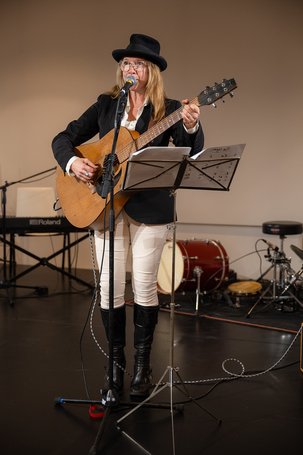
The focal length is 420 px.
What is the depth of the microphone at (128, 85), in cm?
173.4
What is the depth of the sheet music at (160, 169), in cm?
164.6
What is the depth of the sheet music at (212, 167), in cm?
172.6
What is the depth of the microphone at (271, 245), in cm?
410.5
